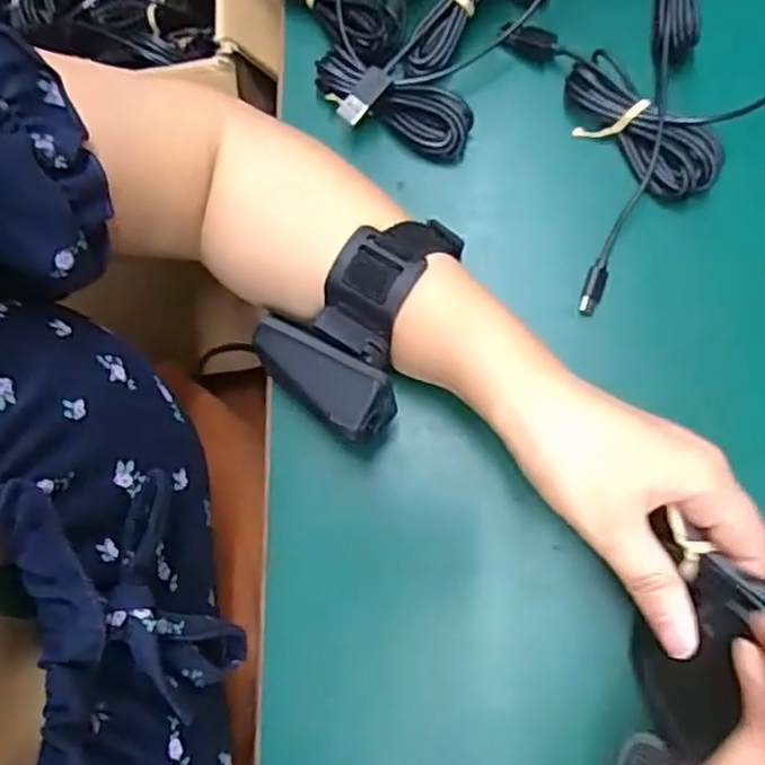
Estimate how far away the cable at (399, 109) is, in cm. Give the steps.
Opposite edges: (315, 78), (468, 138)
Real size ≈ 8.5 cm
Size in pixels = √((468 − 315)² + (138 − 78)²) = 164 px
Focal length ≈ 730 px
Distance from the camera = focal length × real size ÷ size in pixels = 730 × 8.5 ÷ 164 = 37.8 cm
